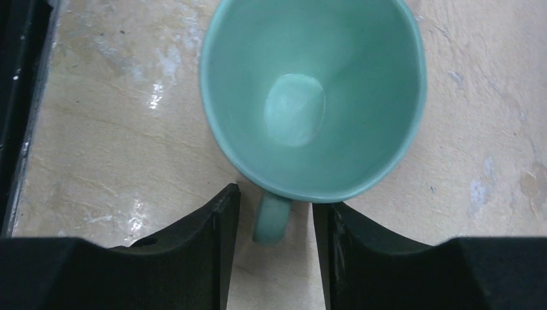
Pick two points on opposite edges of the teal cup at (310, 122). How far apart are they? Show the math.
Real size ≈ 7.7 cm
Endpoints: (209, 122), (418, 122)
Apparent size = 418 - 209 = 209 px
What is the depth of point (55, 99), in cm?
14.9
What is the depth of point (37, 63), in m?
0.149
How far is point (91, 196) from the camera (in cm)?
14.6
